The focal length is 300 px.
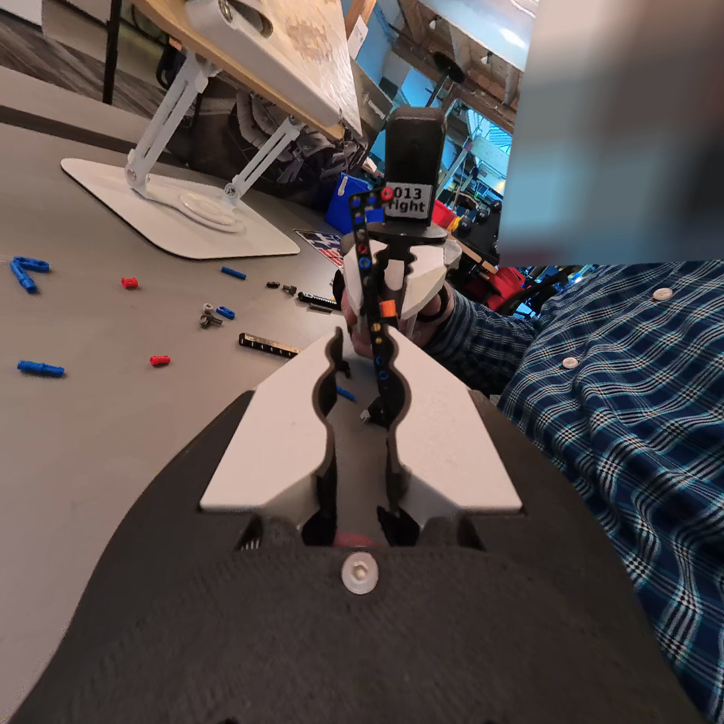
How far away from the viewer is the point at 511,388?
27.9cm

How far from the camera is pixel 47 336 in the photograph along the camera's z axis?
166 millimetres

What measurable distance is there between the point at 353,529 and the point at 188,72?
372mm

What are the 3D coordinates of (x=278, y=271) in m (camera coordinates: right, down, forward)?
(-0.104, -0.113, 0.378)

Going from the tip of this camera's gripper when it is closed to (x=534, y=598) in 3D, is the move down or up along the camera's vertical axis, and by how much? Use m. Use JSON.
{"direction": "down", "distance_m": 0.052}

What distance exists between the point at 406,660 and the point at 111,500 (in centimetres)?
14.5

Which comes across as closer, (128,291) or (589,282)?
(128,291)

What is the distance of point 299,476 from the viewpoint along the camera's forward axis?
68 millimetres

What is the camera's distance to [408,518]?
0.647 feet

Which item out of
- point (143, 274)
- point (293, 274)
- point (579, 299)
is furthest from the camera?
point (293, 274)

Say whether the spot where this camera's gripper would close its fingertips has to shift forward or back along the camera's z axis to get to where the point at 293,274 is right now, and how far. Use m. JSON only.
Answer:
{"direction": "forward", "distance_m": 0.243}

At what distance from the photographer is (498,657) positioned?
0.041 metres

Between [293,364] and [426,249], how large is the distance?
16.5 centimetres

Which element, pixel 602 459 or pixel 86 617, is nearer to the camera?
pixel 86 617

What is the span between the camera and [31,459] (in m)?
0.126

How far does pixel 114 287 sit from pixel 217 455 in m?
0.215

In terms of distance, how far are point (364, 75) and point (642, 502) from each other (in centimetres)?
73.6

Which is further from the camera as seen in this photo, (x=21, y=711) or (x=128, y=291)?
(x=128, y=291)

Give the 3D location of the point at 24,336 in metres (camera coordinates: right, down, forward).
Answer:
(-0.177, -0.013, 0.160)

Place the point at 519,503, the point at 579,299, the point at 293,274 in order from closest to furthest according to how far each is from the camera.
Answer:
the point at 519,503 → the point at 579,299 → the point at 293,274

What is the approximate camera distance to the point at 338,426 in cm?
23.5

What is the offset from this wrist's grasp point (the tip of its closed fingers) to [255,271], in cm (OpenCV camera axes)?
(-12.1, -8.8, 19.5)

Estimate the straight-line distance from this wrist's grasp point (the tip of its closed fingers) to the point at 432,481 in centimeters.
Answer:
9.6

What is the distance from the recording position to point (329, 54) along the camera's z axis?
38.4cm

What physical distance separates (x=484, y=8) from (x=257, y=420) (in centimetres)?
518.4

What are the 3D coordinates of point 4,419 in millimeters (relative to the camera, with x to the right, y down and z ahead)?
(-154, 25, 131)

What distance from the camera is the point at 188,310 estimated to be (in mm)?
241
